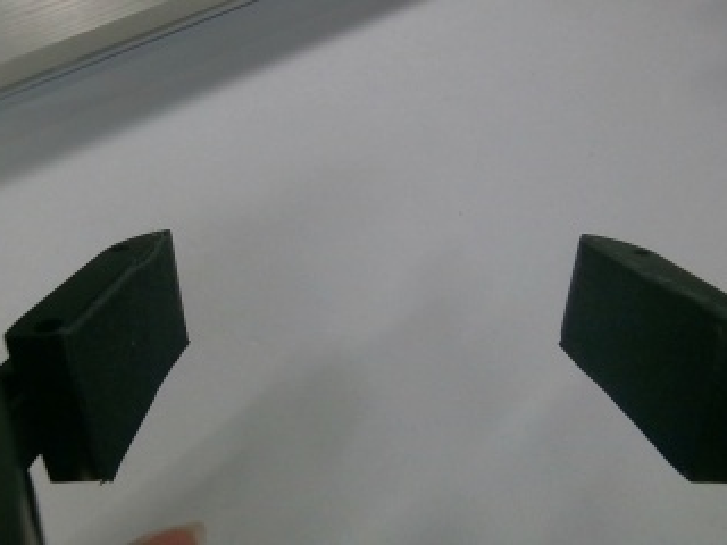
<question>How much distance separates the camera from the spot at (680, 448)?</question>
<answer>0.079 metres</answer>
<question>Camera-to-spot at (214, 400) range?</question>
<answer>0.140 metres</answer>
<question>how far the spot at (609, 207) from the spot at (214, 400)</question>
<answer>0.160 metres</answer>
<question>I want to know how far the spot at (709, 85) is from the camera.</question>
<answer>0.241 metres</answer>
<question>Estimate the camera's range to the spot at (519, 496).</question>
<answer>0.136 metres</answer>
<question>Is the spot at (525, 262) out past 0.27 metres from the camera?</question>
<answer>No</answer>
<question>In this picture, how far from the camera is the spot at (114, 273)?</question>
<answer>0.082 metres</answer>
